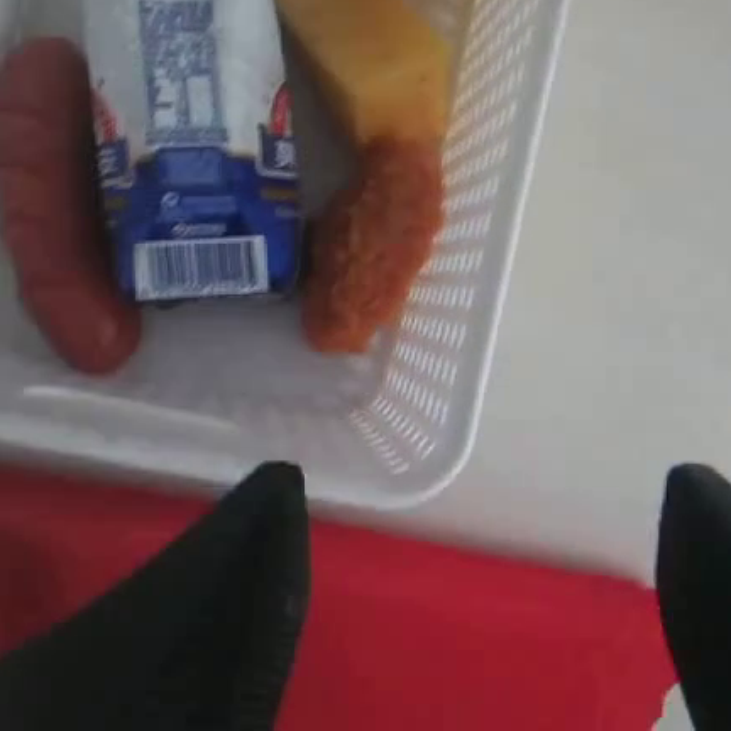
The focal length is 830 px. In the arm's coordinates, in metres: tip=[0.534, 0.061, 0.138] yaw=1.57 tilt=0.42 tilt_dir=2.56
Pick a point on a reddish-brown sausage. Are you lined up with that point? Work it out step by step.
Reddish-brown sausage: pixel (41, 114)
Going straight down, the gripper lands at: (362, 391)
Gap right in the image ≈ -0.088 m
Gap up in the image ≈ 0.077 m
Image right, in the arm's axes = (cos(yaw), sin(yaw)) = (cos(1.57), sin(1.57)) = (0.001, 1.000)
Image up, in the arm's axes = (-sin(yaw), cos(yaw)) = (-1.000, 0.001)
Move = gap right × image right + gap up × image up = -0.088 × (0.001, 1.000) + 0.077 × (-1.000, 0.001) = (-0.077, -0.088) m
Target = tip + move = (0.534, 0.061) + (-0.077, -0.088) = (0.457, -0.027) m
Length of the move = √((-0.077)² + (-0.088)²) = 0.117 m
Lined up (within 0.02 m)? 0.117 ≥ 0.02, so no
